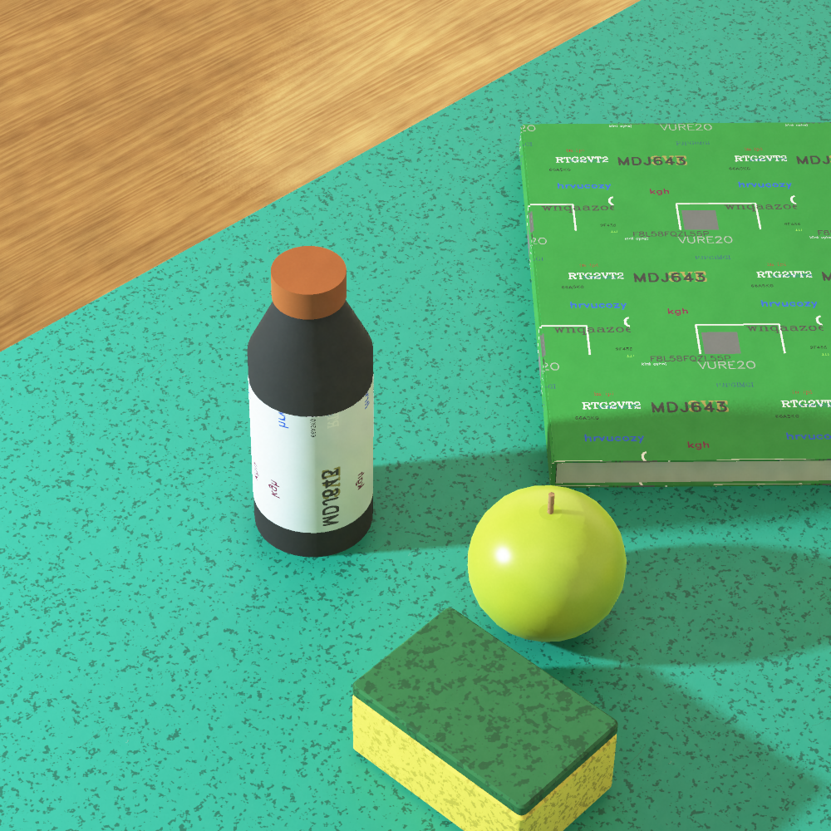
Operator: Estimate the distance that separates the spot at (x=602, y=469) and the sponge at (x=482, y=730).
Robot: 7 in
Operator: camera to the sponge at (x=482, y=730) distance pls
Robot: 38 in
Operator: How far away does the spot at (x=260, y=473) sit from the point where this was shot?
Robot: 42 in
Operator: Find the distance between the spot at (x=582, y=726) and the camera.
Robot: 38 in
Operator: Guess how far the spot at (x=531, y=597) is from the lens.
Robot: 40 in
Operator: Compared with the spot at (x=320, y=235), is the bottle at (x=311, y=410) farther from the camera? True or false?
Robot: false
